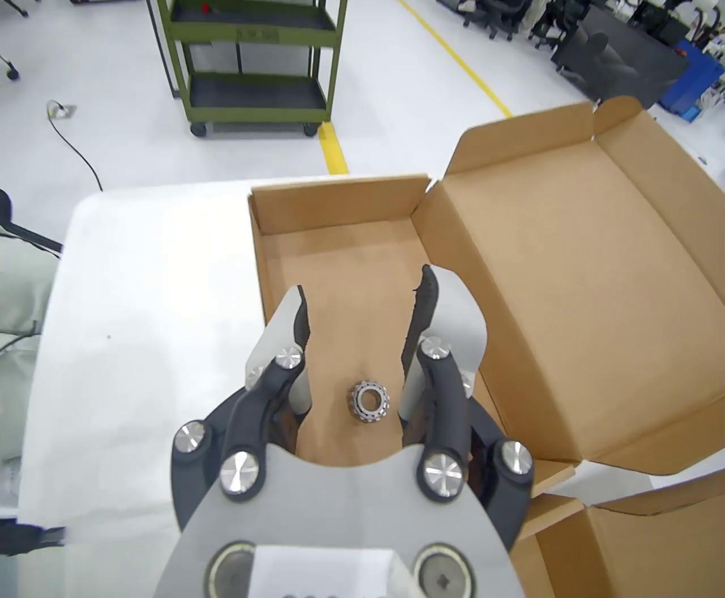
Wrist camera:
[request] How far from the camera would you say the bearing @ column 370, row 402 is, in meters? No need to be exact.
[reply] 0.25 m or so.
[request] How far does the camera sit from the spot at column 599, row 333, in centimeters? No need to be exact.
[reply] Roughly 23 cm.
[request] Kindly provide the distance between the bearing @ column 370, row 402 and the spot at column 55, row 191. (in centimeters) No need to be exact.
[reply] Looks like 150 cm.
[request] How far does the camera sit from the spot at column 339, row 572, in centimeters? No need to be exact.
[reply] 4 cm, roughly.
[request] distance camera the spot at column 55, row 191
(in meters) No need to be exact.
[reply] 1.00 m.
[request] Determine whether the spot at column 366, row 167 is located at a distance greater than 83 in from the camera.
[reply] nope
